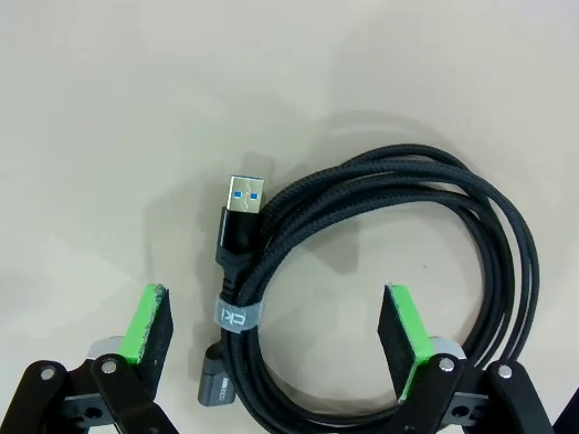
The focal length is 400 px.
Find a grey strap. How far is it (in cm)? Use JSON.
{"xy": [234, 318], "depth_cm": 14.3}
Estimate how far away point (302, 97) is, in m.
0.14
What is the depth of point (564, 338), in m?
0.19
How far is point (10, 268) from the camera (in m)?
0.16
